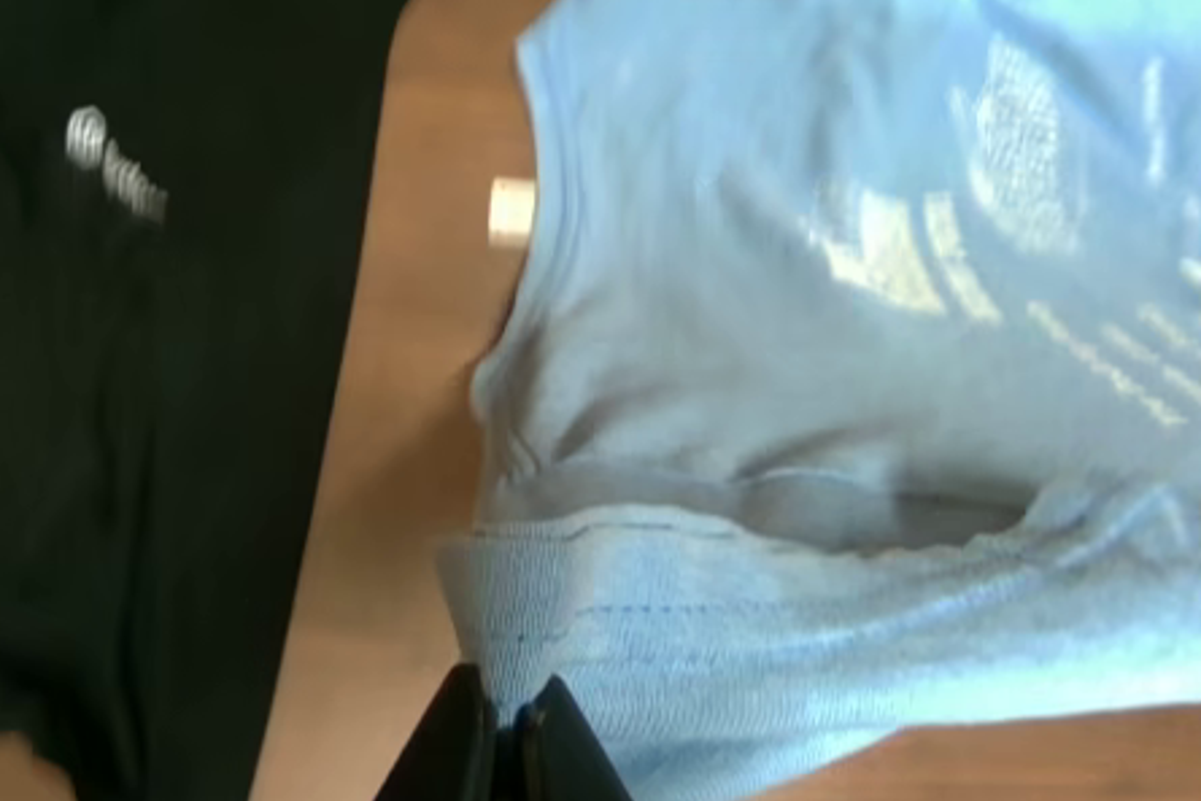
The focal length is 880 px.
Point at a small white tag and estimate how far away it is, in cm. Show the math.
Pixel: (511, 190)
Edge pixels: (512, 179), (512, 246)
Size in the image = 246 - 179 = 67 px
Physical size: about 3.4 cm
Distance from the camera = focal length * physical size / size in the image = 880 * 3.4 / 67 = 44.7 cm
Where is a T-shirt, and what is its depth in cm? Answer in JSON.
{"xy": [924, 395], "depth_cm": 41.7}
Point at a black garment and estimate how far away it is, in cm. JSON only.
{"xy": [36, 586], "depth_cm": 42.9}
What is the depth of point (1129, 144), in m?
0.423
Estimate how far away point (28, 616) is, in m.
0.429
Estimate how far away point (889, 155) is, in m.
0.424
